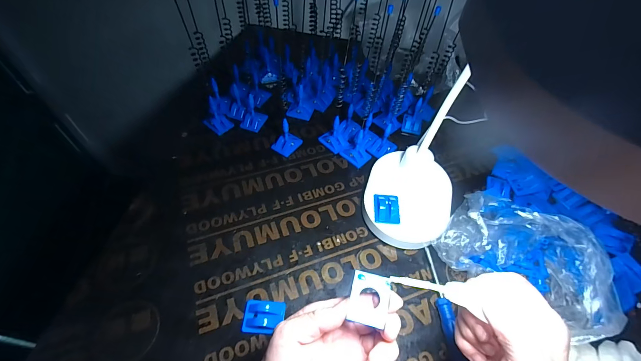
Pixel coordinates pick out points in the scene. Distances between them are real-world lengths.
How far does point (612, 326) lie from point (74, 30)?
4.712 ft

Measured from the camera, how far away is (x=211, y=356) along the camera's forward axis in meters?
0.318

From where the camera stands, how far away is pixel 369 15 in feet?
1.681

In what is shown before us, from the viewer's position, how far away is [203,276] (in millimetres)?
369

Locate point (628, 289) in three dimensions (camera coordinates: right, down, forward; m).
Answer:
(0.391, 0.138, 0.370)

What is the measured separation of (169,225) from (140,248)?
0.143 feet

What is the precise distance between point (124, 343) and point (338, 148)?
375 mm

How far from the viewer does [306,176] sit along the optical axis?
469 millimetres

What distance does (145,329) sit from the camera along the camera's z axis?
33.0cm

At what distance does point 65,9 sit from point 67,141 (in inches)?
20.62

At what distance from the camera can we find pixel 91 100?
116.3 cm

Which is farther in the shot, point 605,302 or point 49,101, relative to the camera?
point 49,101

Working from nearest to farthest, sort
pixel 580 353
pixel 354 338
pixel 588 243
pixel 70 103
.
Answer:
pixel 354 338 → pixel 580 353 → pixel 588 243 → pixel 70 103

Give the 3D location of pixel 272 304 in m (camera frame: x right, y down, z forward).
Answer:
(-0.056, 0.145, 0.350)

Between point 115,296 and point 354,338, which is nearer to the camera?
point 354,338

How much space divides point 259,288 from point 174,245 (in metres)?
0.126

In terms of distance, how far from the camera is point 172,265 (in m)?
0.374

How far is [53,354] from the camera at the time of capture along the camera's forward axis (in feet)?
1.030

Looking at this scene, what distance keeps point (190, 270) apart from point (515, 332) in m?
0.342

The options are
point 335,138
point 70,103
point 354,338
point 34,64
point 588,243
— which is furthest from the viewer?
point 70,103

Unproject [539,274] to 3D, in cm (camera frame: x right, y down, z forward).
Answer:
(27.8, 11.9, 37.3)

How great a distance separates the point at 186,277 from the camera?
1.202 feet

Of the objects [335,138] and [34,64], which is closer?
[335,138]
